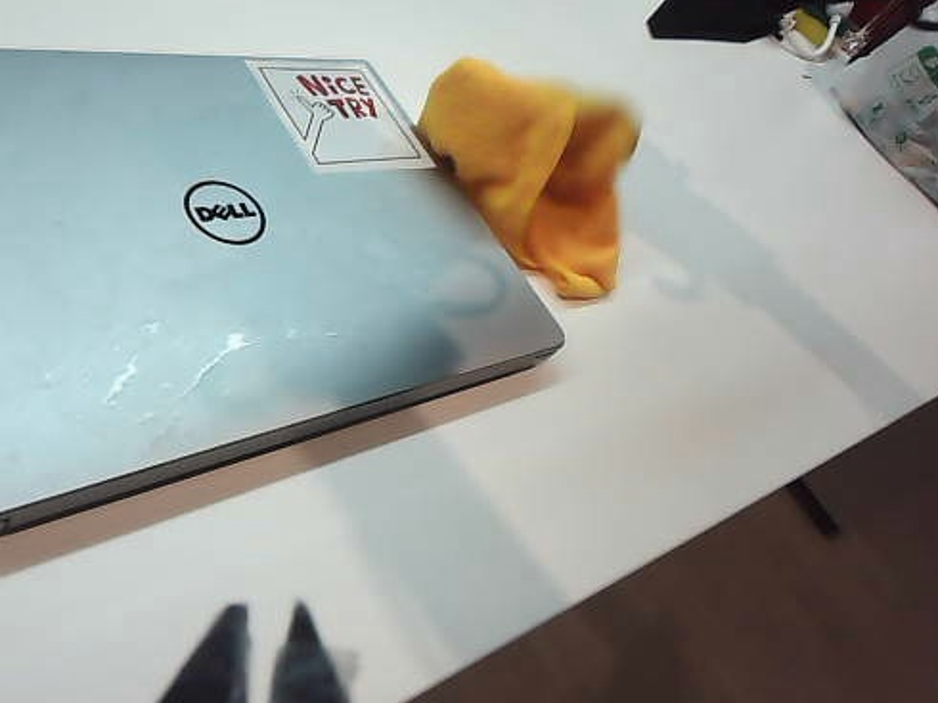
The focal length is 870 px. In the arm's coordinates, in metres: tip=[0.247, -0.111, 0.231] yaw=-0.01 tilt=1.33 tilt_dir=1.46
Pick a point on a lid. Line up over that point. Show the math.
Lid: pixel (106, 240)
Where the gripper would land: below the picture
Offset right in the picture ≈ -0.035 m
Offset up in the picture ≈ 0.240 m
Picture right, in the arm's axes = (cos(yaw), sin(yaw)) = (cos(-0.01), sin(-0.01)) = (1.000, -0.010)
Picture up, in the arm's axes = (-sin(yaw), cos(yaw)) = (0.010, 1.000)
Move = offset right · picture right + offset up · picture up = -0.035 · (1.000, -0.010) + 0.240 · (0.010, 1.000) = (-0.033, 0.240) m
Target = tip + move = (0.247, -0.111) + (-0.033, 0.240) = (0.214, 0.129) m
Length of the move = √((-0.033)² + 0.240²) = 0.242 m
Lined up to begin with (within 0.02 m)? 0.242 ≥ 0.02, so no
